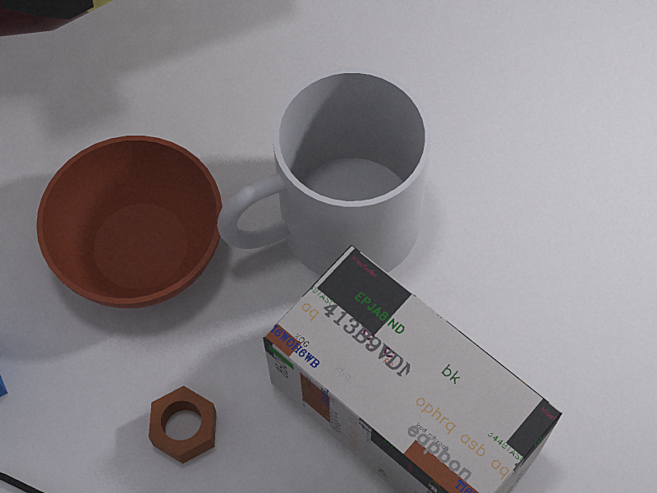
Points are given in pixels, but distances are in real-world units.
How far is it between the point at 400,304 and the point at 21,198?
24.2cm

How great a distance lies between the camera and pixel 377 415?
0.569m

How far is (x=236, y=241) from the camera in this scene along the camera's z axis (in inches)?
25.18

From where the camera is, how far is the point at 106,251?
26.79 inches

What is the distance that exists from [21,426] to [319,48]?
0.917ft

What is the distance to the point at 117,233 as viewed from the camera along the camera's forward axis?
0.685 m

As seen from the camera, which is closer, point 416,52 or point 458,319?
point 458,319

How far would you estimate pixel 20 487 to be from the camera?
0.628m

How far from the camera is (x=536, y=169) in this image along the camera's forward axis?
2.303 feet

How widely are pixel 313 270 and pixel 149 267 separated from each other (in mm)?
90

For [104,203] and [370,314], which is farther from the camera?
[104,203]

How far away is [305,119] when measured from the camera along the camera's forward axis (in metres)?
0.644

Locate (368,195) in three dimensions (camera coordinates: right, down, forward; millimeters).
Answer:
(23, -29, 692)

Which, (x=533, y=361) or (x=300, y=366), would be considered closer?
(x=300, y=366)

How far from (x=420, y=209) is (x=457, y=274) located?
0.156ft

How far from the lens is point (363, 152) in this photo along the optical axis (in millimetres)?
694

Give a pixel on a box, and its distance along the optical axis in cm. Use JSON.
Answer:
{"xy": [405, 385], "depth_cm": 57.4}

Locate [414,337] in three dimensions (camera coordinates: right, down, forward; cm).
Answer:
(4.1, 4.3, 58.4)

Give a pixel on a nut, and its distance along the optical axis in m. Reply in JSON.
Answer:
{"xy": [176, 405], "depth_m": 0.637}
